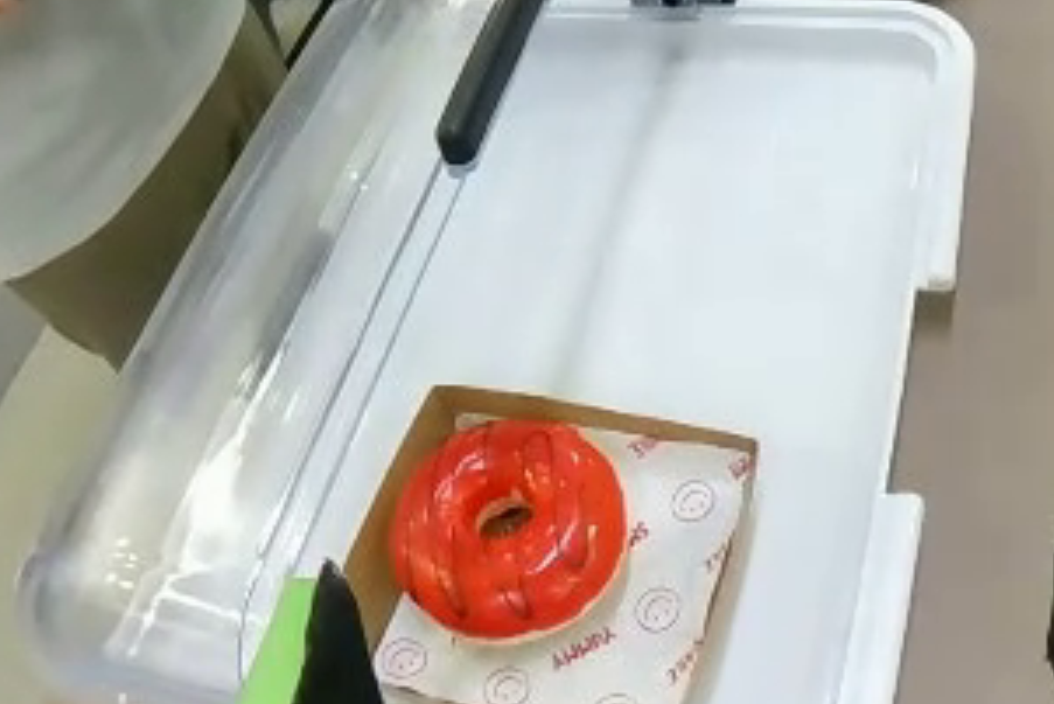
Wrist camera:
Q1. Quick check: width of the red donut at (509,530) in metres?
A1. 0.089 m

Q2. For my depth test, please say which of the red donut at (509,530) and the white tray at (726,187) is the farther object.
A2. The white tray

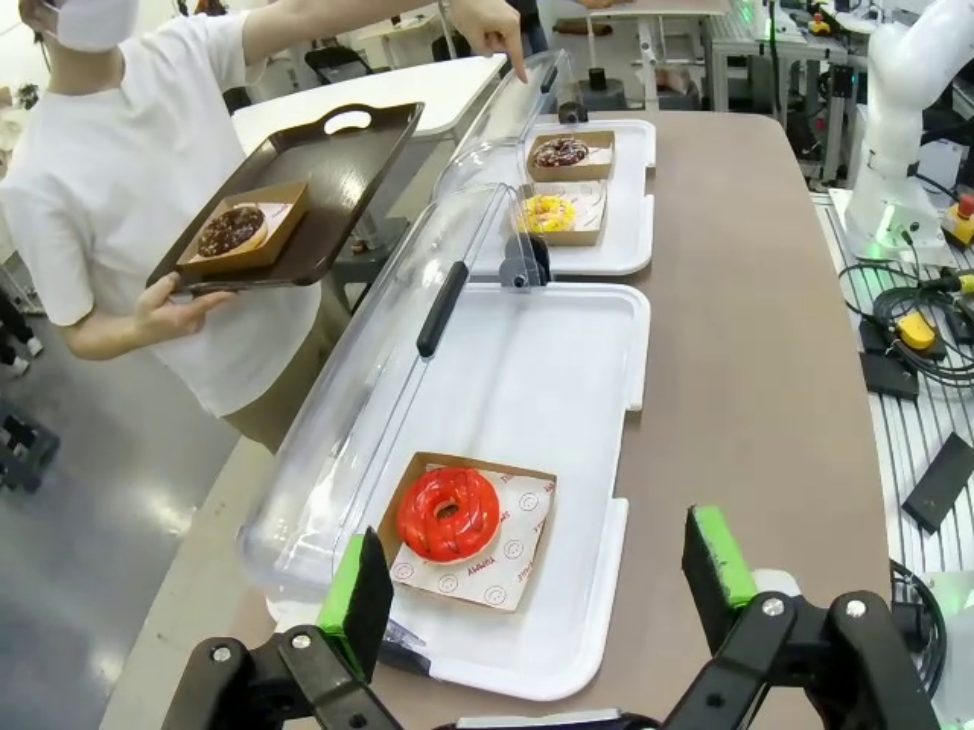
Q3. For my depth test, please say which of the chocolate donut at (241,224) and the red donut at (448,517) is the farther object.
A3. The chocolate donut

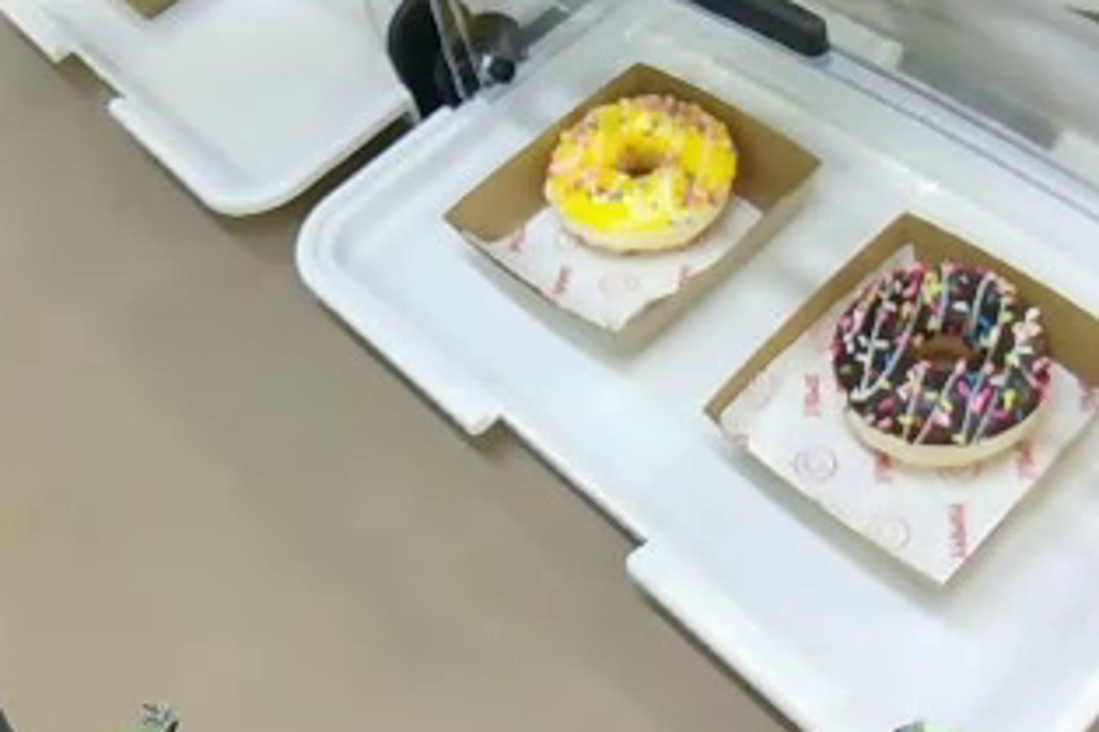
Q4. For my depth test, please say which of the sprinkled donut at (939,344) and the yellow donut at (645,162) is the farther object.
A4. The yellow donut

